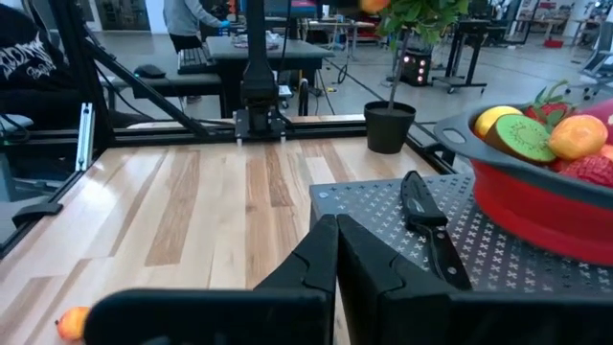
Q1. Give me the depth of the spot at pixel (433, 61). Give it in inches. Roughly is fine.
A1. 202 in

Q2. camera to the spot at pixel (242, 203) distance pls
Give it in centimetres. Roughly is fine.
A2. 54 cm

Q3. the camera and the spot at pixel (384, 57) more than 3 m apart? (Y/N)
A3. Y

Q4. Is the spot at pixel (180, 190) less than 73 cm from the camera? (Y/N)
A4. Y

